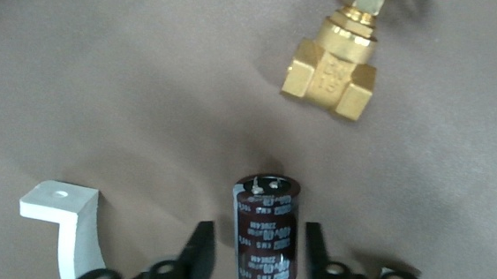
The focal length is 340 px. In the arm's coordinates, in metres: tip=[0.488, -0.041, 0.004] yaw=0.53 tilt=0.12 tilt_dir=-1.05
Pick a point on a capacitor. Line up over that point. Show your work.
Capacitor: pixel (266, 232)
Where the gripper would land: (258, 253)
Error right in the image ≈ 0.005 m
Error up in the image ≈ 0.023 m
Image right, in the arm's axes = (cos(yaw), sin(yaw)) = (cos(0.53), sin(0.53)) = (0.863, 0.506)
Image up, in the arm's axes = (-sin(yaw), cos(yaw)) = (-0.506, 0.863)
Move = error right × image right + error up × image up = 0.005 × (0.863, 0.506) + 0.023 × (-0.506, 0.863) = (-0.007, 0.022) m
New position = tip + move = (0.488, -0.041) + (-0.007, 0.022) = (0.481, -0.019) m
Distance to move = √((-0.007)² + 0.022²) = 0.023 m
Lined up before the move (within 0.02 m)? 0.023 ≥ 0.02, so no
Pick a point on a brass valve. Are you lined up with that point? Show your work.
Brass valve: pixel (335, 75)
Where the gripper would land: (258, 253)
Error right in the image ≈ 0.033 m
Error up in the image ≈ 0.085 m
Image right, in the arm's axes = (cos(yaw), sin(yaw)) = (cos(0.53), sin(0.53)) = (0.863, 0.506)
Image up, in the arm's axes = (-sin(yaw), cos(yaw)) = (-0.506, 0.863)
Move = error right × image right + error up × image up = 0.033 × (0.863, 0.506) + 0.085 × (-0.506, 0.863) = (-0.015, 0.090) m
New position = tip + move = (0.488, -0.041) + (-0.015, 0.090) = (0.473, 0.049) m
Distance to move = √((-0.015)² + 0.090²) = 0.091 m
Lined up (within 0.02 m)? 0.091 ≥ 0.02, so no
